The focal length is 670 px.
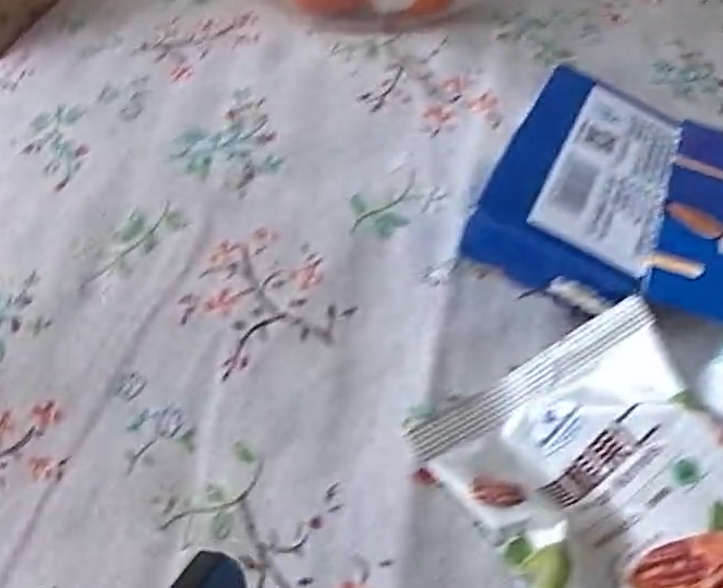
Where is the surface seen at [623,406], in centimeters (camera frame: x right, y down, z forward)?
(6.8, 2.9, 16.4)

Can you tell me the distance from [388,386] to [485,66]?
0.153 meters

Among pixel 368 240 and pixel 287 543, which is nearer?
pixel 287 543

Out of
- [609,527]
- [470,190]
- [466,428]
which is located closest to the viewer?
[609,527]

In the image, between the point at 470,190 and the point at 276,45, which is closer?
the point at 470,190

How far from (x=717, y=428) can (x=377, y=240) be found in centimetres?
12.4

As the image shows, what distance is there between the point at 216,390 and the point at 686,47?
0.272 metres

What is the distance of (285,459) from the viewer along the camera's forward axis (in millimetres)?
185

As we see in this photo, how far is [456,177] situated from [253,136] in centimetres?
8.0

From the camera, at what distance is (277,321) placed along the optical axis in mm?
210

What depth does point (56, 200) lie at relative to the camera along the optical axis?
0.245 m

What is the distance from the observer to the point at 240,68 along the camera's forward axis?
279mm

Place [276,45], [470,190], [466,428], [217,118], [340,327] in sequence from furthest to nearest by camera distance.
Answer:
1. [276,45]
2. [217,118]
3. [470,190]
4. [340,327]
5. [466,428]

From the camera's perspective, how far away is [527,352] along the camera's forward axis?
0.200 metres

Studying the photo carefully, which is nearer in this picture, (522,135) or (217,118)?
(522,135)

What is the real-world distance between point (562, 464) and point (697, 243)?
7.4 centimetres

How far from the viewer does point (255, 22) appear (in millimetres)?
297

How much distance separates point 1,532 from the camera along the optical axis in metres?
0.175

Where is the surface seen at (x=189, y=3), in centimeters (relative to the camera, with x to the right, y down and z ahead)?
(-9.3, -14.6, 31.2)

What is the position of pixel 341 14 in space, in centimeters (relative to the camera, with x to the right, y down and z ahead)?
(-1.4, -12.5, 28.5)

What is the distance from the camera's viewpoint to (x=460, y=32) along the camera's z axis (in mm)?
286

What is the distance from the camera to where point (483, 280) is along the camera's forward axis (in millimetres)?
214
